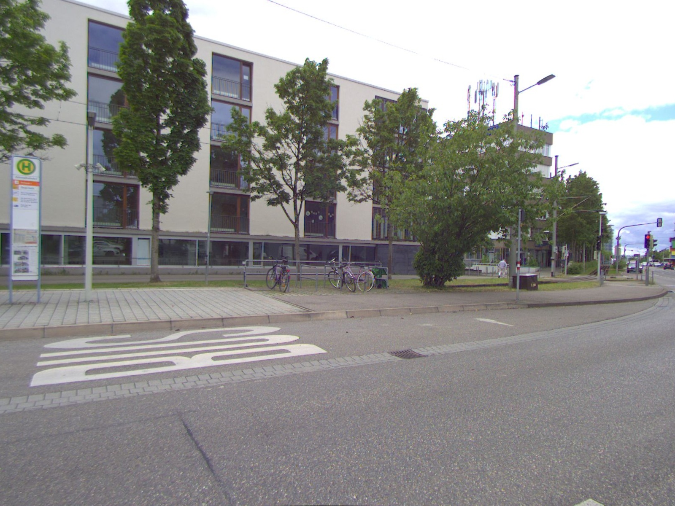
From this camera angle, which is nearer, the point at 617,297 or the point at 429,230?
the point at 429,230

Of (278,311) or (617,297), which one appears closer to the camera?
(278,311)

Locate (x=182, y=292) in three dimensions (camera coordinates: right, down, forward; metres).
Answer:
(-4.30, 1.05, 11.39)

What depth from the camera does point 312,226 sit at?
3208 centimetres

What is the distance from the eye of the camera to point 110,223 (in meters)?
22.3

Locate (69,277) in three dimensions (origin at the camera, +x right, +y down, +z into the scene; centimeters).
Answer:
(-1156, 101, 1759)

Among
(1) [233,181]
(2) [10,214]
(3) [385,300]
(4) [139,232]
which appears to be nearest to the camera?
(2) [10,214]

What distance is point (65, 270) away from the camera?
20.0 metres

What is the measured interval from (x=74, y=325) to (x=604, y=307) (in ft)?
48.6

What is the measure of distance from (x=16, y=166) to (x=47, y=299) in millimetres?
2854

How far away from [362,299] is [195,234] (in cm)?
1505

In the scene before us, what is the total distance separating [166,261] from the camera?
1074 inches

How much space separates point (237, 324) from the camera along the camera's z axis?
8205 mm

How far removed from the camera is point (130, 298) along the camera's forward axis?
9712 mm

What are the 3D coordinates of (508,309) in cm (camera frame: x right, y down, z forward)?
(486, 154, 1197)

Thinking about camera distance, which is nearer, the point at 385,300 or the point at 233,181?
the point at 385,300

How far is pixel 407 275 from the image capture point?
25596 mm

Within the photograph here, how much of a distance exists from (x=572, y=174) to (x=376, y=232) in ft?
124

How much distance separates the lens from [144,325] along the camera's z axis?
7.44m

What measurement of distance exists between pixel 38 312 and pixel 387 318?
23.2 ft

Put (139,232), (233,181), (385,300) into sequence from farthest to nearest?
(233,181)
(139,232)
(385,300)

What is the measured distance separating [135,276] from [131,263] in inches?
121

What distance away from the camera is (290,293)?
39.4 feet
